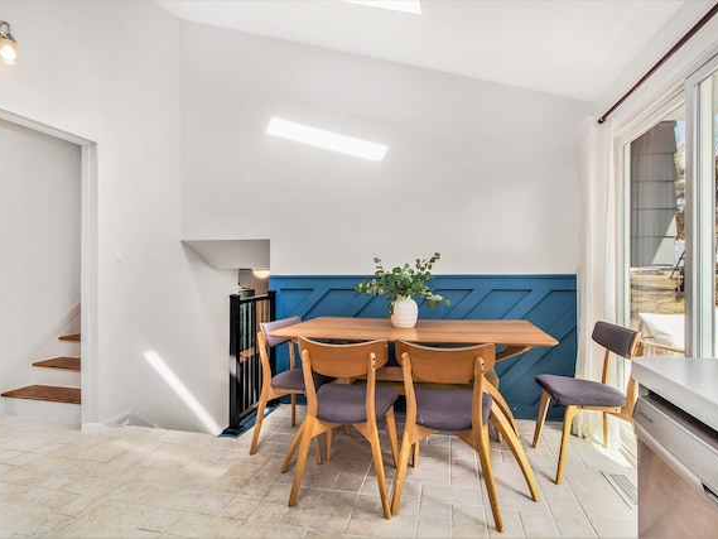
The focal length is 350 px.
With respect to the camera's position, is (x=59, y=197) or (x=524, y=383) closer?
(x=524, y=383)

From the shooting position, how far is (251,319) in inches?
123

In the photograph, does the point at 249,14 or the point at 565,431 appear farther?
the point at 249,14

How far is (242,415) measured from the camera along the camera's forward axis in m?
2.75

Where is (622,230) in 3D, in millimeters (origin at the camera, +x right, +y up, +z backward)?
(1843, 272, -2350)

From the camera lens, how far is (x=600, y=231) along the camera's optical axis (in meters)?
2.21

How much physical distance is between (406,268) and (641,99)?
5.56 ft

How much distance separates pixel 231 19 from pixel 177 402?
3459mm

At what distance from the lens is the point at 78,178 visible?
3.37m

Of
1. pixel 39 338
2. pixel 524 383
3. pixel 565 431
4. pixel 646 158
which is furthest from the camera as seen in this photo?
pixel 39 338

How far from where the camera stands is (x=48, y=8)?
231 cm

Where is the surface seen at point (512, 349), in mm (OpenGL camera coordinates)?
(945, -487, -2084)

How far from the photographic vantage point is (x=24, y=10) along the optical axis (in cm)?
219

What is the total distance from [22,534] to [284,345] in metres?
1.78

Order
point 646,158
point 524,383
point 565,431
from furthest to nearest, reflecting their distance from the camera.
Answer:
point 524,383 → point 646,158 → point 565,431

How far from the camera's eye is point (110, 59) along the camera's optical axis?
107 inches

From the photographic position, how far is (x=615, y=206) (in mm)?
2253

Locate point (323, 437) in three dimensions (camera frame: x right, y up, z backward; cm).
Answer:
(-23, -111, -229)

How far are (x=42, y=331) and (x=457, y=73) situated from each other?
4.23m

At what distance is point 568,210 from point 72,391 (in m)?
4.26

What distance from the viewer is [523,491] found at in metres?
1.75

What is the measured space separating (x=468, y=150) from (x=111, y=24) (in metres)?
2.91

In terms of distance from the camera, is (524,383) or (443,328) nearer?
(443,328)
